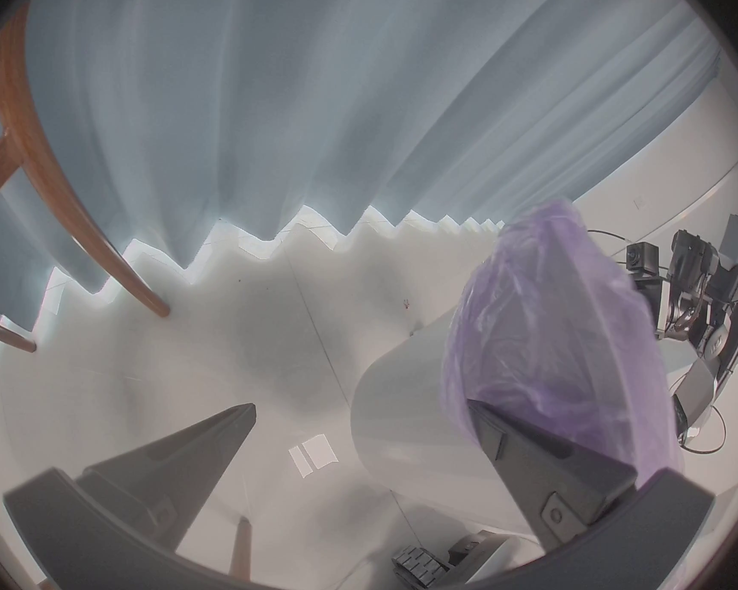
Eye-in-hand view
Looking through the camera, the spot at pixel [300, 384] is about 16.7 inches away.
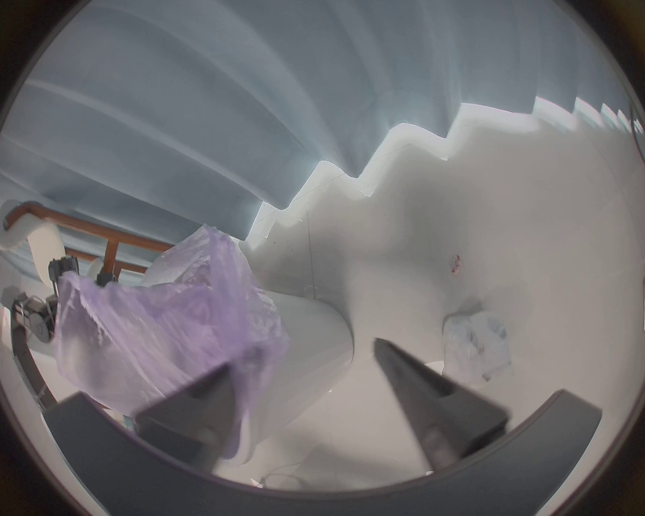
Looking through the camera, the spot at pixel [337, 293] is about 13.7 inches away.
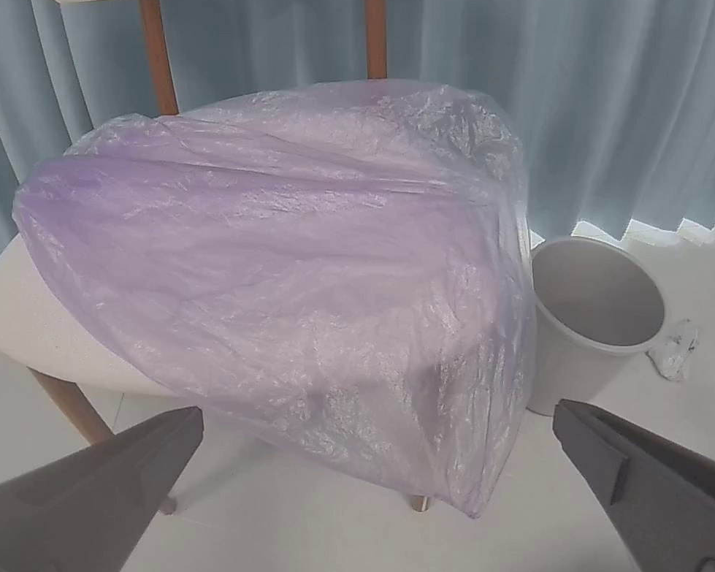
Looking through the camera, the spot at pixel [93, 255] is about 8.0 inches away.
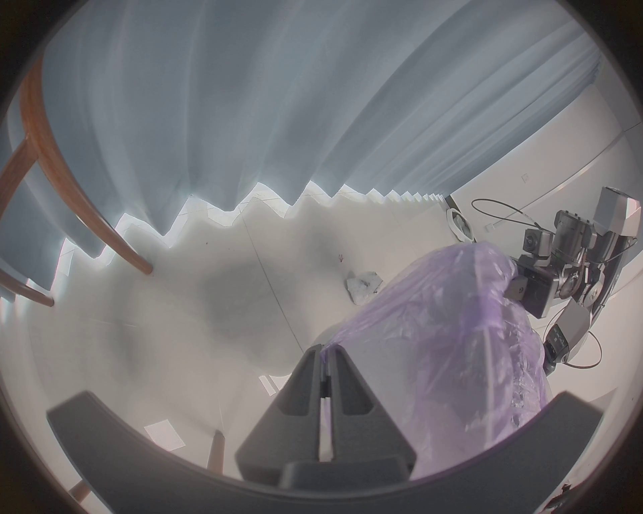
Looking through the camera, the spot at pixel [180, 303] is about 13.8 inches away.
